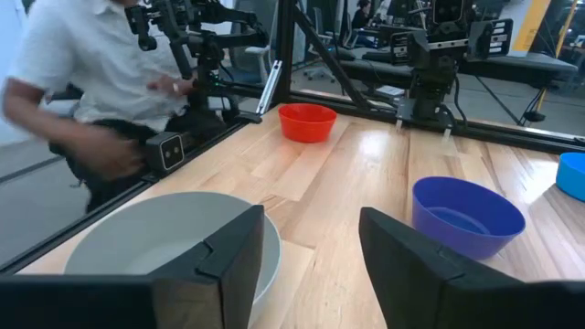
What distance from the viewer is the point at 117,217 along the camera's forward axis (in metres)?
0.276

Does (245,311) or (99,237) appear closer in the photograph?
(245,311)

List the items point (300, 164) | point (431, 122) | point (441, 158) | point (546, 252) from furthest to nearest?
point (431, 122) > point (441, 158) > point (300, 164) > point (546, 252)

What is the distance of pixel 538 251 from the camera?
35.4 centimetres

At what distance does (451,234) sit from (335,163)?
0.242m

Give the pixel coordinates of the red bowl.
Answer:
[306,122]

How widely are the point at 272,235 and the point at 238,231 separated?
0.655 ft

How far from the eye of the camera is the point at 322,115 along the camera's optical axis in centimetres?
64.6

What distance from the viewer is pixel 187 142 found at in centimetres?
47.7

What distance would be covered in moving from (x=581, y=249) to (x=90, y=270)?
1.763ft

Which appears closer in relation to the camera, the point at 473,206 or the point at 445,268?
the point at 445,268

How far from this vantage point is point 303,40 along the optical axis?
753 millimetres

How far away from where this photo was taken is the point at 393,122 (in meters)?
0.732

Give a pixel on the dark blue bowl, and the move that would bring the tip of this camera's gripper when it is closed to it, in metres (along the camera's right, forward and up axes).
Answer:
(466, 215), offset (0.223, 0.281, -0.047)

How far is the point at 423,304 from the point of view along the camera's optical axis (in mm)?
66

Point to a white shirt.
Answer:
(91, 64)

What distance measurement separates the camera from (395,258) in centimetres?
7.8

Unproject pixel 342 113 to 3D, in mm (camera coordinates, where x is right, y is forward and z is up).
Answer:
(135, 769, 135)

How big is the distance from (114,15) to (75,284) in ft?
2.428

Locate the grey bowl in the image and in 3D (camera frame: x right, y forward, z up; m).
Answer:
(173, 243), at (-0.126, 0.320, -0.084)

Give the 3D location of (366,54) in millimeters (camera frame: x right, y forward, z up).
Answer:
(308, 1203, 453)
